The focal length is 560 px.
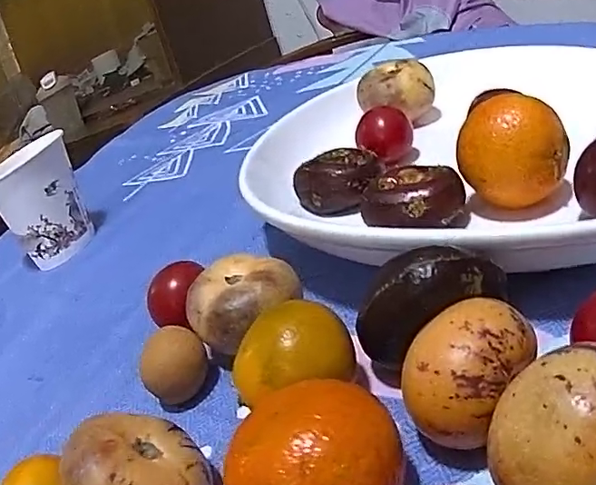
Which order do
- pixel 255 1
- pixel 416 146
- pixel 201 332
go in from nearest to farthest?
1. pixel 201 332
2. pixel 416 146
3. pixel 255 1

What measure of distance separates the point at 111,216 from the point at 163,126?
0.217 metres

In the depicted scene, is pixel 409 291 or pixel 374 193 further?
pixel 374 193

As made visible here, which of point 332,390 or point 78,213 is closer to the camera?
point 332,390

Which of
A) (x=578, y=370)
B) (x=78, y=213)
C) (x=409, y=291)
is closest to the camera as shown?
(x=578, y=370)

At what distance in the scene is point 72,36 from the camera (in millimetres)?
1600

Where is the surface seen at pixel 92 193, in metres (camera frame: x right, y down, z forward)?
(-0.193, -0.055, 0.502)

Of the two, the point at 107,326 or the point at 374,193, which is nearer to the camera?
the point at 374,193

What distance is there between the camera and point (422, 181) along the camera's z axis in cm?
21.8

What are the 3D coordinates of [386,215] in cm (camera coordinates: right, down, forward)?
(3.4, -1.1, 21.6)

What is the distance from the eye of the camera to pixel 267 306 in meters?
0.192

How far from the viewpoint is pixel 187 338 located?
0.200 metres

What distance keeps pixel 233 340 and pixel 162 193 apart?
0.250 m

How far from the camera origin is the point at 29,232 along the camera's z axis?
1.226ft

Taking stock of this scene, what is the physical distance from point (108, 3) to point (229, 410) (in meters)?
1.510

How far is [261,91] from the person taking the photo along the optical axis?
589 mm

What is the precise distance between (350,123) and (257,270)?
0.172 metres

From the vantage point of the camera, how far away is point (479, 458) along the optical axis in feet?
0.449

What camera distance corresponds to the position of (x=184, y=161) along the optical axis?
18.58 inches

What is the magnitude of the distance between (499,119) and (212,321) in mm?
129

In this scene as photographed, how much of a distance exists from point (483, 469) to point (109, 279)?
0.257 metres

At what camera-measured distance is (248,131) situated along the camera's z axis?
18.78 inches

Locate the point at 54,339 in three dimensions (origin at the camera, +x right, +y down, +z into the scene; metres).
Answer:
(-0.138, 0.043, 0.292)
